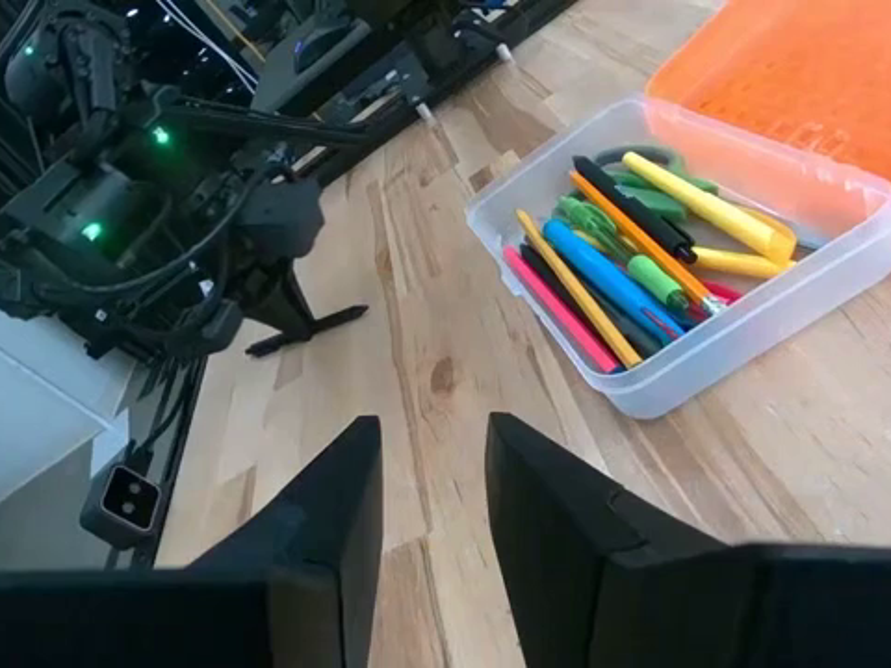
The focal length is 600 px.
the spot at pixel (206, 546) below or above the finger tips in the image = below
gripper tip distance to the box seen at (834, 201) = 24 centimetres
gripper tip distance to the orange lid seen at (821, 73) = 36 centimetres
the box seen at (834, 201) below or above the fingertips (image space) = above
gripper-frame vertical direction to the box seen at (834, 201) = up
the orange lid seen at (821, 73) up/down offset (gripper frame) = up: 8 centimetres
